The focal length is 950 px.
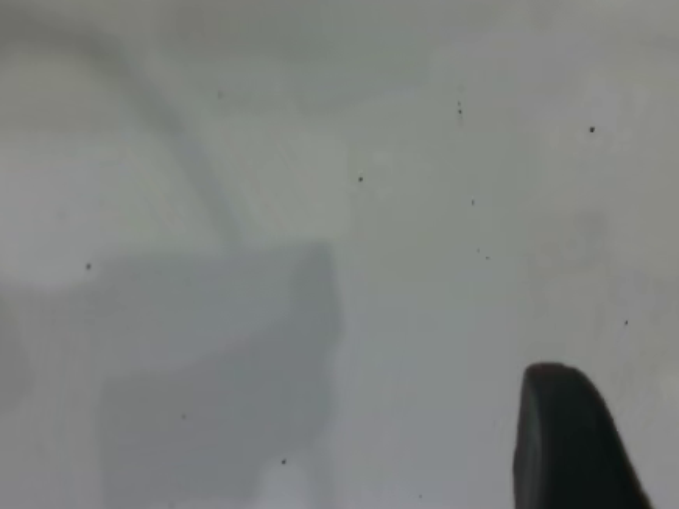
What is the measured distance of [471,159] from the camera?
213 mm

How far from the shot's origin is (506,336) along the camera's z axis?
0.23m

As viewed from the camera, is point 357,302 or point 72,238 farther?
point 357,302

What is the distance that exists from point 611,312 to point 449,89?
7.8cm

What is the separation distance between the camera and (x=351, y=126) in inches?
7.64

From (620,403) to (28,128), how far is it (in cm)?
16.6

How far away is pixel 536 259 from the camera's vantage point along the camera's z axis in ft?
0.75

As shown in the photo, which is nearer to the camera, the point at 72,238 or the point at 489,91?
the point at 72,238

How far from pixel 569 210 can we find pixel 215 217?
9.5cm

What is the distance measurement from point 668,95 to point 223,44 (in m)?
0.13

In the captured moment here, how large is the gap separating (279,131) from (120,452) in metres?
0.07

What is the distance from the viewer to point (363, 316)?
7.95 inches

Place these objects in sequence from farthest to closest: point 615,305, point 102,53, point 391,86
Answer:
point 615,305 → point 391,86 → point 102,53

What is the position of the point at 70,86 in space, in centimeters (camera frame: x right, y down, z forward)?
(-4.6, -2.9, 16.2)

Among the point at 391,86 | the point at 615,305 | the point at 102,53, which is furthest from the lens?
the point at 615,305

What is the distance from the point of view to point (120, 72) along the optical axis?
0.545 feet

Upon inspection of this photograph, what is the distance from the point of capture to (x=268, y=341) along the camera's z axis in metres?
0.19

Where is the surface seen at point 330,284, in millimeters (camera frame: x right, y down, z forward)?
(-2, 6, 196)

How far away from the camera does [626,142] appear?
240mm

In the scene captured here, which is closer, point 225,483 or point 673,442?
point 225,483

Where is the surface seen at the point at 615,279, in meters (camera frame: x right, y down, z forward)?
(0.070, 0.006, 0.244)

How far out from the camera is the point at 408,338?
0.21 m

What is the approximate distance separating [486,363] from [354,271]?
45mm
